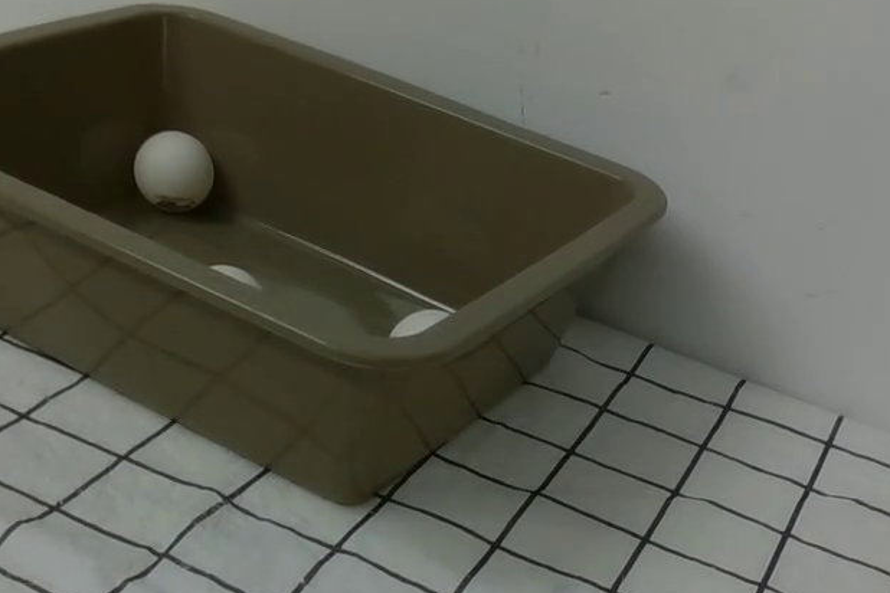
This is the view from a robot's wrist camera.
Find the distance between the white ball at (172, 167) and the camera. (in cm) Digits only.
65.9
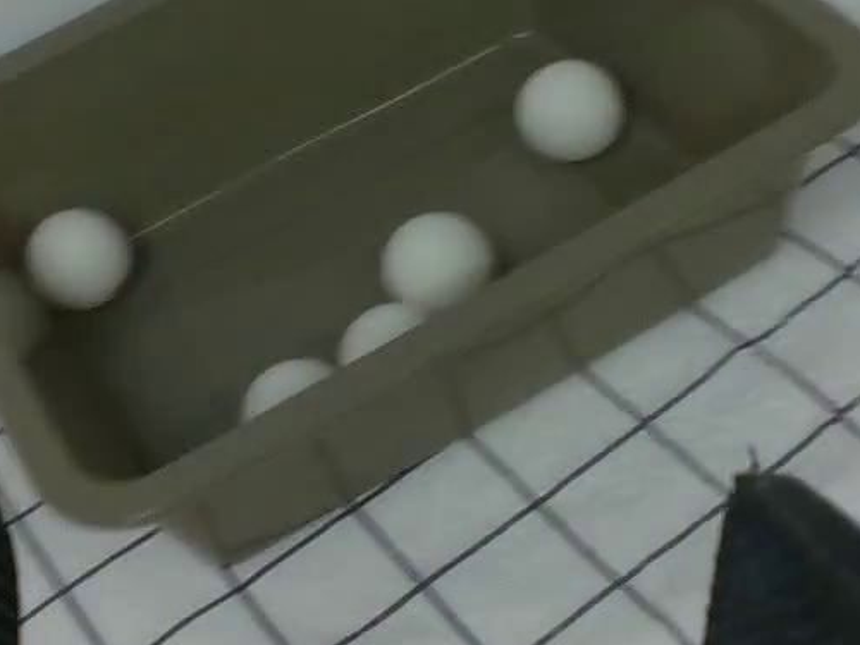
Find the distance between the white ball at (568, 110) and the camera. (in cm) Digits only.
56.8
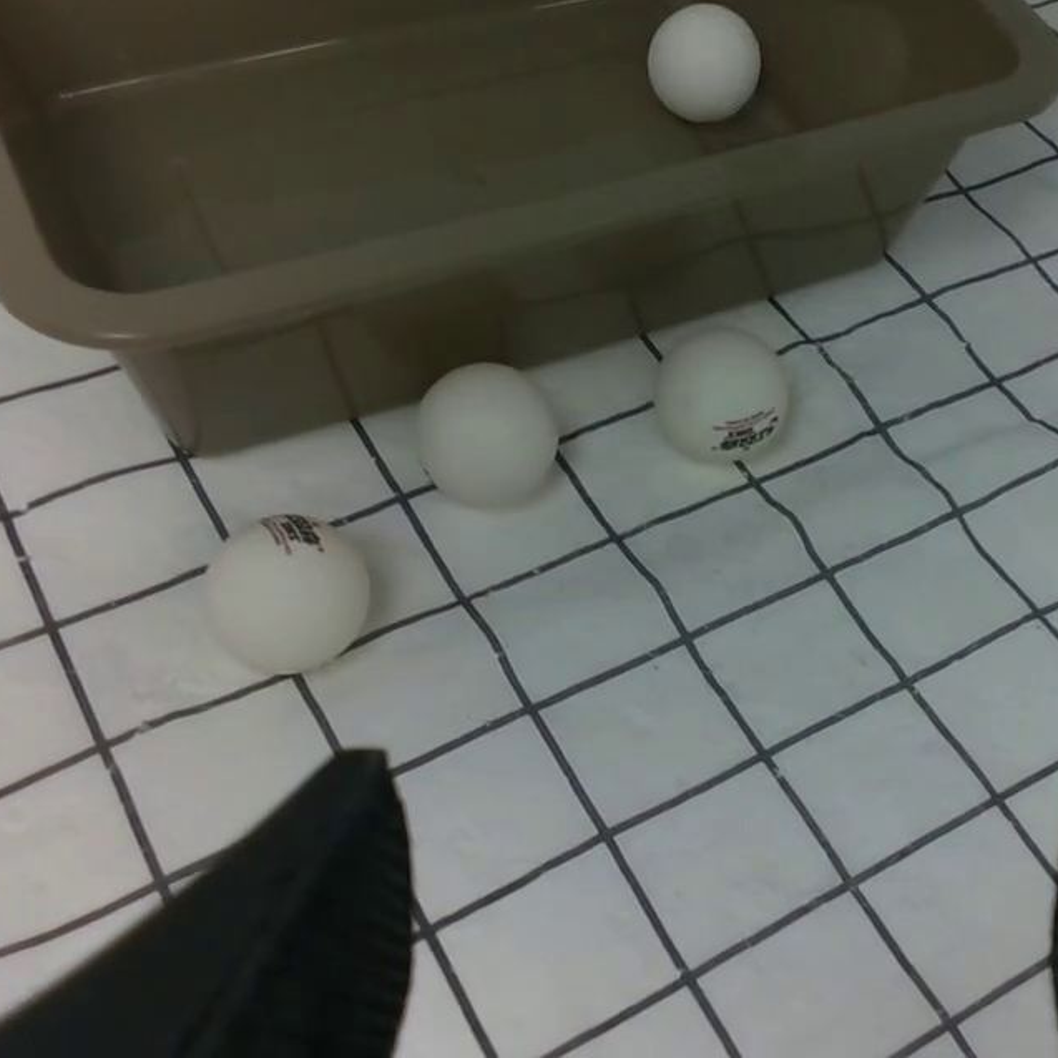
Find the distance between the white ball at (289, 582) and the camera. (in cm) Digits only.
36.2
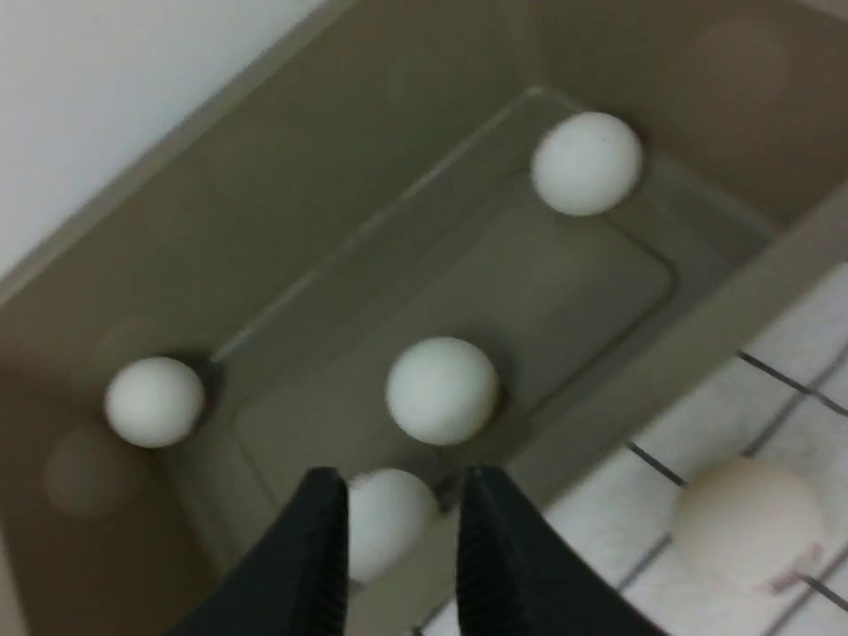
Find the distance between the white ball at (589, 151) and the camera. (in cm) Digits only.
27.6
